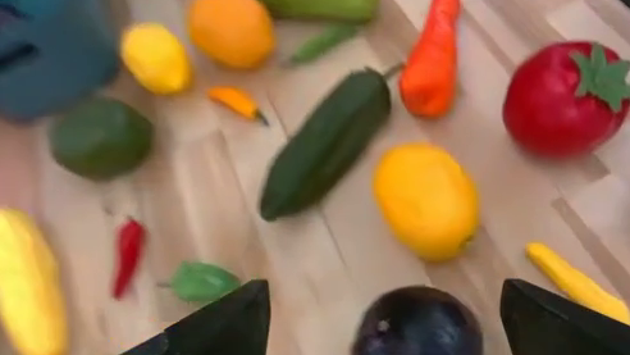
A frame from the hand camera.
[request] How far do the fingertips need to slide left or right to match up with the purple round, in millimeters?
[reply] right by 19mm
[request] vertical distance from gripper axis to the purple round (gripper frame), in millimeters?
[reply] down by 52mm
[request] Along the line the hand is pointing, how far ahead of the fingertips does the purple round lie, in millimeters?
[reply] 47mm
